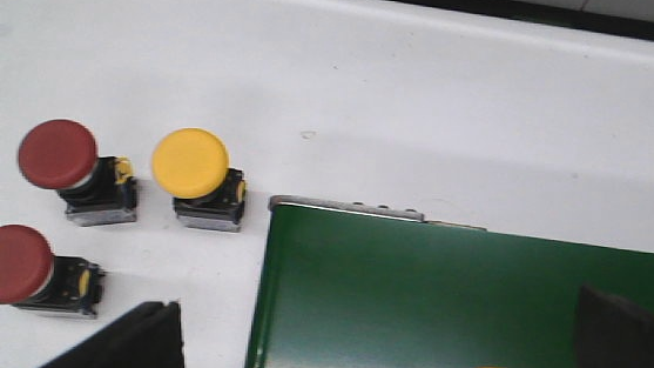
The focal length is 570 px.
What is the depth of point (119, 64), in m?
0.39
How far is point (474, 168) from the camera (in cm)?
38.2
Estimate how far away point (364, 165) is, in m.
0.38
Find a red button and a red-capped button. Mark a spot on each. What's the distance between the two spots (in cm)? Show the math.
Red button: pixel (27, 259), depth ≈ 27.5 cm
Red-capped button: pixel (59, 149), depth ≈ 29.0 cm
Difference across the image ≈ 5.3 cm
Depth difference = 29.0 - 27.5 = 1.5 cm
Total distance = √(difference across the image² + depth difference²) = √(5.3² + 1.5²) = 5.5 cm
